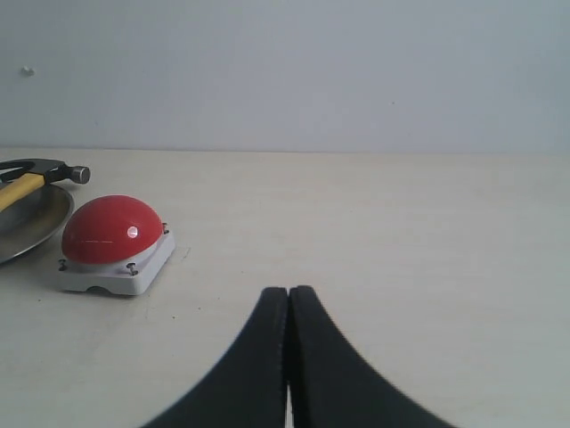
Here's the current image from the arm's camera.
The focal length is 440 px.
[INFO] point (296, 188) distance from lens: 0.601 m
[INFO] point (482, 368) distance from lens: 0.337 m
[INFO] point (512, 318) distance from lens: 0.383 m
